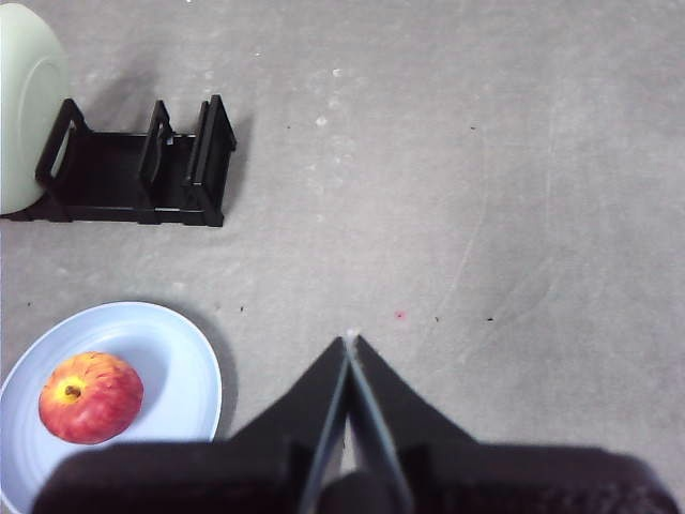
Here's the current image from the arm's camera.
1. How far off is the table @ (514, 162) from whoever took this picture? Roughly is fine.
approximately 569 mm
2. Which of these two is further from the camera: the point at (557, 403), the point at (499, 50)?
the point at (499, 50)
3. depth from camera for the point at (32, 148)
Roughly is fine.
approximately 469 mm
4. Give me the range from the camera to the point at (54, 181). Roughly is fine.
approximately 501 mm
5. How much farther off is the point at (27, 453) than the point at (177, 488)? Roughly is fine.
approximately 373 mm
